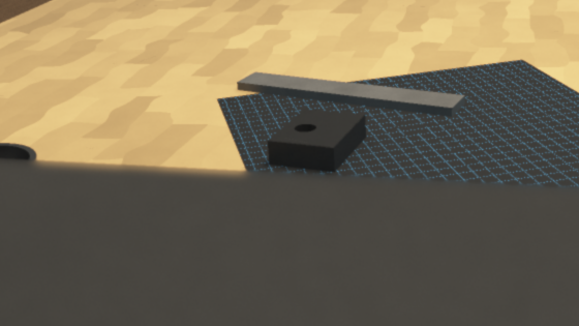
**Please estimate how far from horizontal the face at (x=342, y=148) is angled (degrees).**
89

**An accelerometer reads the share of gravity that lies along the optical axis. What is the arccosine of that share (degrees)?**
66

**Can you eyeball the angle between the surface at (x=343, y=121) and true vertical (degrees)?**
90

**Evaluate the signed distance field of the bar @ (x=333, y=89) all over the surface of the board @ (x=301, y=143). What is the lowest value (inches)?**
2.4

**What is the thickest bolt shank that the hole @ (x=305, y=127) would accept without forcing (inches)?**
0.6

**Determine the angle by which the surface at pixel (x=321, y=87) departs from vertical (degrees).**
88

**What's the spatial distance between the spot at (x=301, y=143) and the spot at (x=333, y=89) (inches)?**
5.8

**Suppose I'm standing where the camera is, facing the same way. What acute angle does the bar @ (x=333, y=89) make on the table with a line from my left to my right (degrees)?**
30

